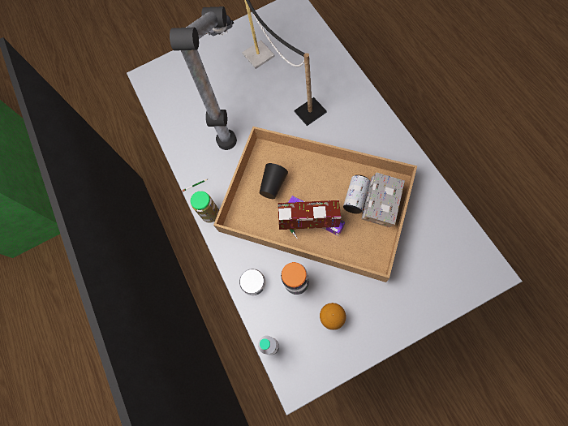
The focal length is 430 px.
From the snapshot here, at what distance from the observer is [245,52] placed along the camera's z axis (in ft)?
5.779

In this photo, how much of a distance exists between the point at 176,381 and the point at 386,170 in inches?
39.91

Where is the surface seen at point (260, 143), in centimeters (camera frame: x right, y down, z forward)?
(-9.2, -26.6, 162.4)

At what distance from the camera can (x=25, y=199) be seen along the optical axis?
215.8 centimetres

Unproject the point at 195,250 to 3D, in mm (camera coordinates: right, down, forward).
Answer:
(-493, 207, 2369)

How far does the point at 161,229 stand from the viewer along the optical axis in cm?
236.7

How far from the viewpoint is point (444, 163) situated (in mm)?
2401

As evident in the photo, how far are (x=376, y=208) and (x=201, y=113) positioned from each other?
79.7 cm

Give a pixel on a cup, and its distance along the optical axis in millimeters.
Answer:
[272,180], 1481 millimeters

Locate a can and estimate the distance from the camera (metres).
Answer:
(356, 194), 1.447 metres

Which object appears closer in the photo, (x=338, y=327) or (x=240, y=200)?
(x=338, y=327)

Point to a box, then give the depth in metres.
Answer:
[309,214], 1.386 metres

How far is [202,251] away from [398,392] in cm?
121.6

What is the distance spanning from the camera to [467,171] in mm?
2372

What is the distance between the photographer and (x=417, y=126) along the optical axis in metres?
2.494

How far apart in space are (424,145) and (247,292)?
153.5 centimetres

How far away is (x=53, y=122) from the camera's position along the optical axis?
1495 millimetres

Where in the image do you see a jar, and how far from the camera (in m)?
(294,277), 1.306 m

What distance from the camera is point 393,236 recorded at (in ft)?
4.772

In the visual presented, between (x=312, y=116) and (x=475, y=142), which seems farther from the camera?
(x=475, y=142)

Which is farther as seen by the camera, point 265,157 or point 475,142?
point 475,142
